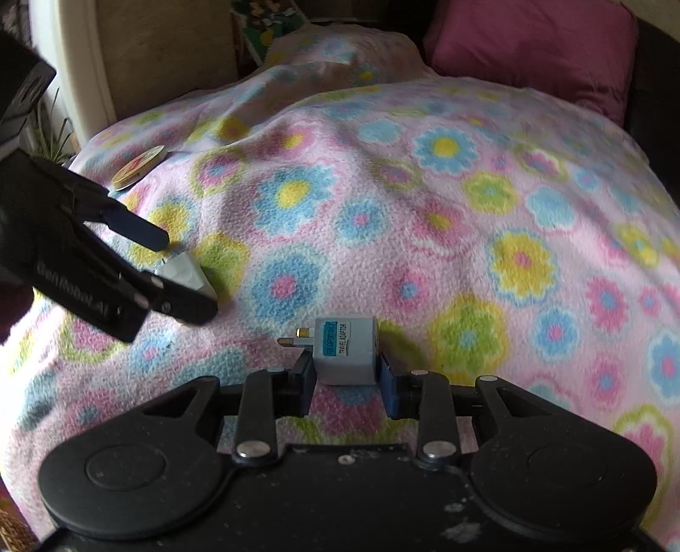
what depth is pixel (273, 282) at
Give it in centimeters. 19.7
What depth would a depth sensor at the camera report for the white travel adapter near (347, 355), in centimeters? 12.5
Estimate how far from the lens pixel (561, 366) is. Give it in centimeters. 14.9
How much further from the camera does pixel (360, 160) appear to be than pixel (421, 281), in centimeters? 5.0
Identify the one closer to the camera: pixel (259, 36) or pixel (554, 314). pixel (554, 314)
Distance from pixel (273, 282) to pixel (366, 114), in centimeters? 22.5
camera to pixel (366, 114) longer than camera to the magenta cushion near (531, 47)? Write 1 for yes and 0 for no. 0
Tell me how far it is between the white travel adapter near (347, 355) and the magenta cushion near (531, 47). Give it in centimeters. 92.1
